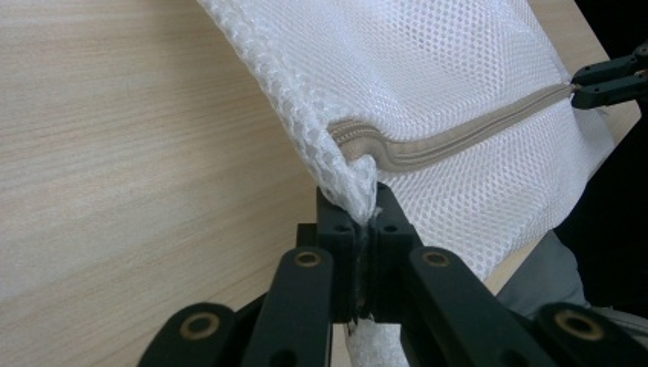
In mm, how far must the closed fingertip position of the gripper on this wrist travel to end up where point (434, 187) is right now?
82

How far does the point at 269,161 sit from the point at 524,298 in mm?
287

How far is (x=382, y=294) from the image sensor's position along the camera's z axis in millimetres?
80

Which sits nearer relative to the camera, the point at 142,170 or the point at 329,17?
the point at 142,170

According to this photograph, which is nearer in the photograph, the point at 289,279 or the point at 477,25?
the point at 289,279

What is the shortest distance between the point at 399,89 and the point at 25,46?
169 mm

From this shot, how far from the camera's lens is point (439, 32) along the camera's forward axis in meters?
0.217

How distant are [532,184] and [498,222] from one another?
0.052 m

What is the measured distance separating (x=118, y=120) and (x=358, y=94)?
110 millimetres

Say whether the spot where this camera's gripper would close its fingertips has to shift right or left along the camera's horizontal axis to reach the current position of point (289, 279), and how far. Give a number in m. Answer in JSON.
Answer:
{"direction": "left", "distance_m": 0.017}

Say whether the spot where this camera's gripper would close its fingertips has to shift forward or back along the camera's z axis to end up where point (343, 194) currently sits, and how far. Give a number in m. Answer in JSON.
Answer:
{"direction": "back", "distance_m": 0.020}

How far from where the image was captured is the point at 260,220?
141mm

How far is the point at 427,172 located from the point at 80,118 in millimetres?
157

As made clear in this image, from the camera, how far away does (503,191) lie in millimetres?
200

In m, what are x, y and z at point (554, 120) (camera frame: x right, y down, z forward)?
(0.181, -0.049, 0.256)

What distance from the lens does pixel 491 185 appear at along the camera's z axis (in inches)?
7.77

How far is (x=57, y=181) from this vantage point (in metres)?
0.108

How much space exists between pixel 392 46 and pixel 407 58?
0.040ft

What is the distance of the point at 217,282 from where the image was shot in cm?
12.3

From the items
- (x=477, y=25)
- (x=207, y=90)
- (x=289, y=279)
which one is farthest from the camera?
(x=477, y=25)

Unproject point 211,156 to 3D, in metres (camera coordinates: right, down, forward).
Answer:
(-0.046, -0.011, 0.139)

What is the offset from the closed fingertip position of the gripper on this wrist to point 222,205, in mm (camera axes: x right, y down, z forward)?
(-51, 3, 22)

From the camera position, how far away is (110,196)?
0.114 metres

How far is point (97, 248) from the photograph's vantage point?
107mm

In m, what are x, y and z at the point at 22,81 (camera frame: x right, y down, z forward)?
(-0.102, -0.034, 0.112)

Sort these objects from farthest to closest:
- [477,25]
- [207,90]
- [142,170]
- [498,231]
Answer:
1. [477,25]
2. [498,231]
3. [207,90]
4. [142,170]

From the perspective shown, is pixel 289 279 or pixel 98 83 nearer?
pixel 289 279
